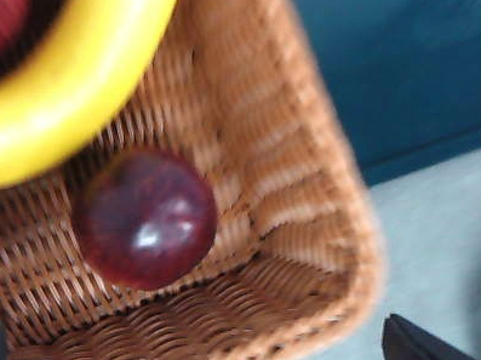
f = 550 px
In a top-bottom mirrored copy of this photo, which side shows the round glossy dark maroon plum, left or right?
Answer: Left.
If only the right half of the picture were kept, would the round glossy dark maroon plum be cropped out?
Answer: Yes.
